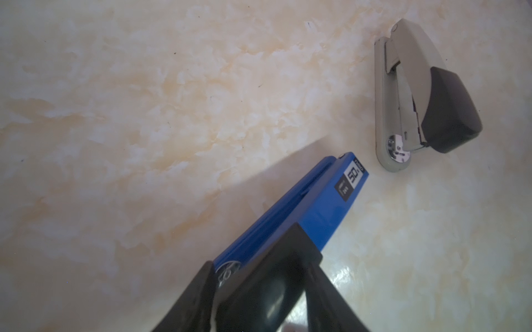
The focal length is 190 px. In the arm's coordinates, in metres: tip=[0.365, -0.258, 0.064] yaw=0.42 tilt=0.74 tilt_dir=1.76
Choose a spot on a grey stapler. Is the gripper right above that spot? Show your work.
Grey stapler: at (425, 111)
Spot straight below the gripper: (257, 273)
Error right in the image ≈ 0.150 m
Error up in the image ≈ 0.106 m
Image right, in the arm's axes = (cos(yaw), sin(yaw)) = (cos(0.42), sin(0.42)) = (0.913, 0.408)
Image up, in the arm's axes = (-sin(yaw), cos(yaw)) = (-0.408, 0.913)
Move = error right * image right + error up * image up = 0.150 * (0.913, 0.408) + 0.106 * (-0.408, 0.913) = (0.094, 0.158) m
Target = tip + move = (0.365, -0.258) + (0.094, 0.158) = (0.459, -0.100) m
Distance to move = sqrt(0.094^2 + 0.158^2) = 0.184 m
Lined up (within 0.02 m)? 0.184 >= 0.02, so no
